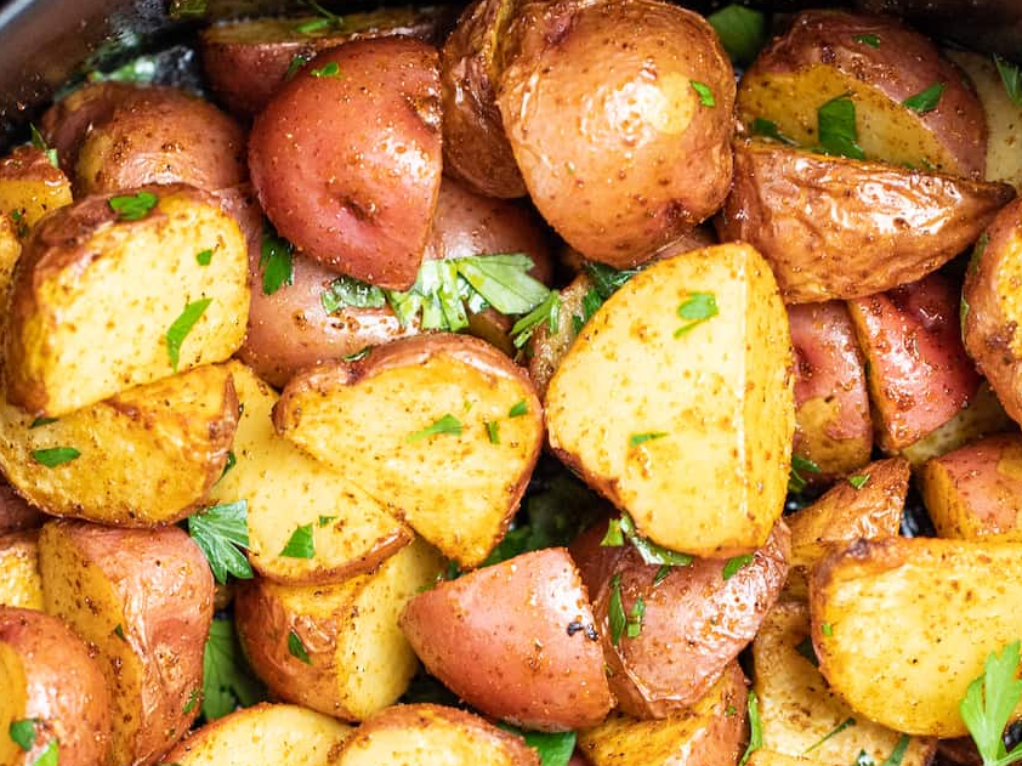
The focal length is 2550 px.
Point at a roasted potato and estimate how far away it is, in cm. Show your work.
Location: (683, 402)
Edges: (683, 253), (683, 552)
Size in pixels = 552 - 253 = 299 px
True size ≈ 4.7 cm
Depth = focal length × true size / size in pixels = 2550 × 4.7 / 299 = 40.1 cm
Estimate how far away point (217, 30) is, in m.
0.42
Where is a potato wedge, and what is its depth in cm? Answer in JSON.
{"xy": [959, 622], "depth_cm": 41.0}
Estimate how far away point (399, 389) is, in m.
0.40
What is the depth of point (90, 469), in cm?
40.2
